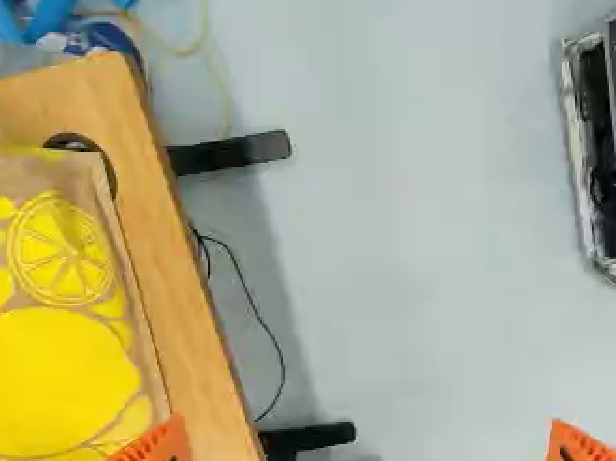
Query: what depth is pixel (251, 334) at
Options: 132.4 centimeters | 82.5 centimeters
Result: 132.4 centimeters
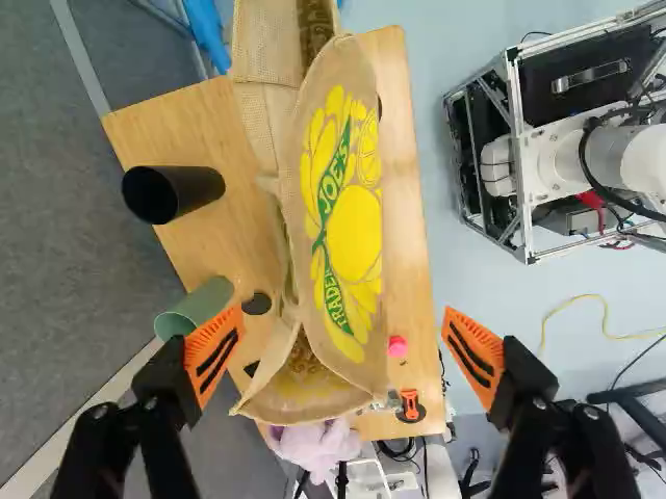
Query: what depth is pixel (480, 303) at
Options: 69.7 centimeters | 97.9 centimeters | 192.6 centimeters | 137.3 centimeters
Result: 137.3 centimeters
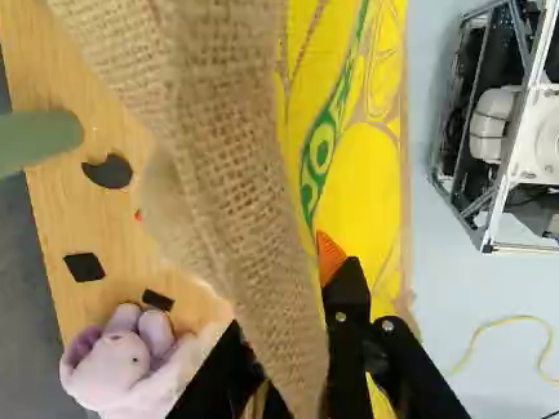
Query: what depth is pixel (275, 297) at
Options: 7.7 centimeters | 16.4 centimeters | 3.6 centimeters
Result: 7.7 centimeters
